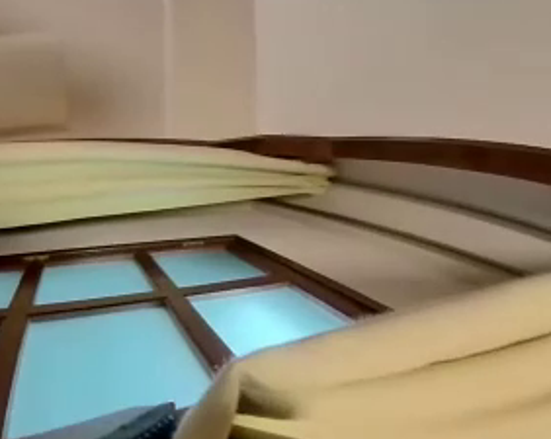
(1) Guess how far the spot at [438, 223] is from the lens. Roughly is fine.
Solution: The camera is 81 centimeters from the spot at [438, 223].
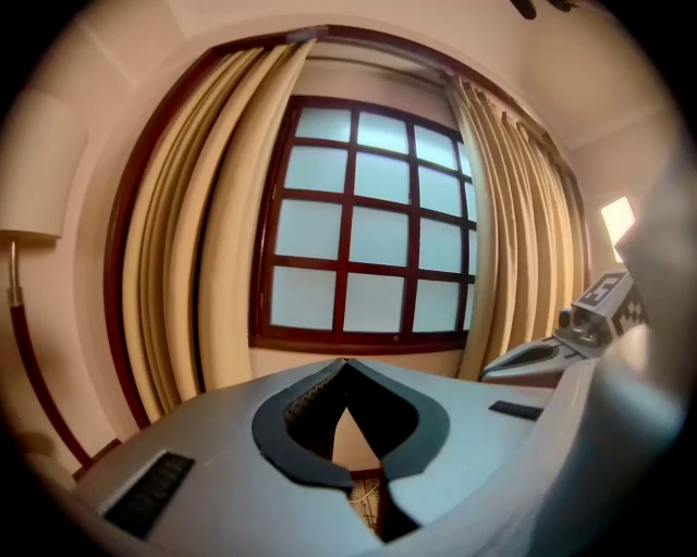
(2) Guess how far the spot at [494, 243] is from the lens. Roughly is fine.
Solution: The camera is 54 centimeters from the spot at [494, 243].
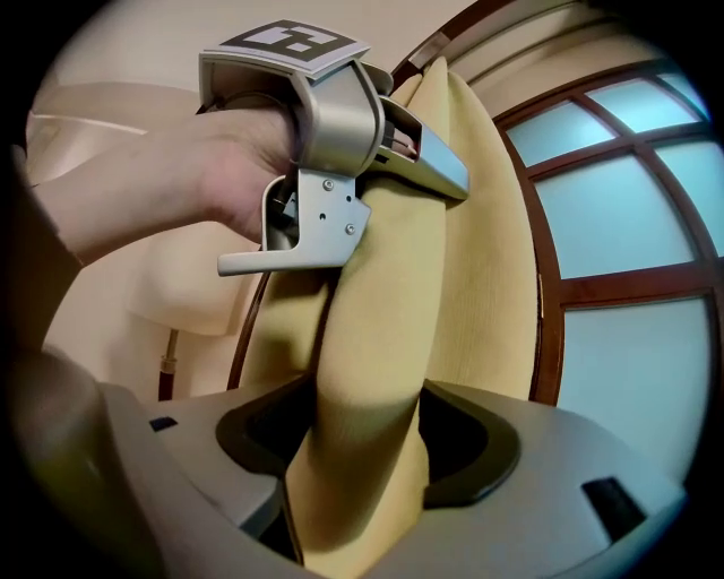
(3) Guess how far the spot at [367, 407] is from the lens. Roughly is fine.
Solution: The camera is 7 centimeters from the spot at [367, 407].
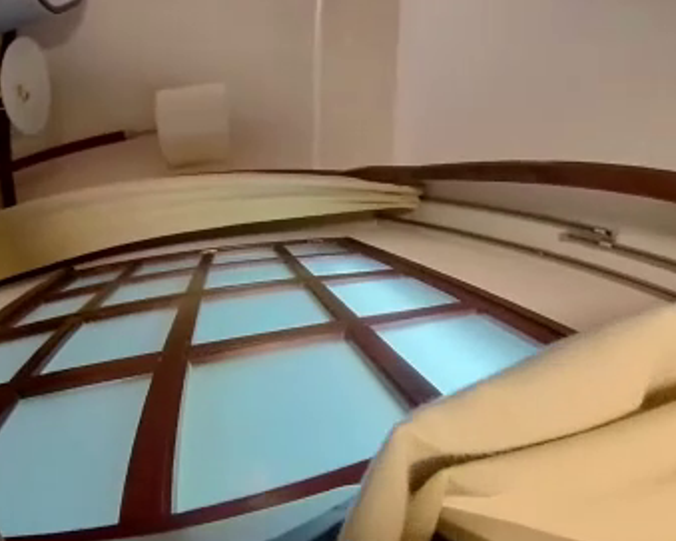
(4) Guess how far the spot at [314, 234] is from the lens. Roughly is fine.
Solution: The camera is 140 centimeters from the spot at [314, 234].
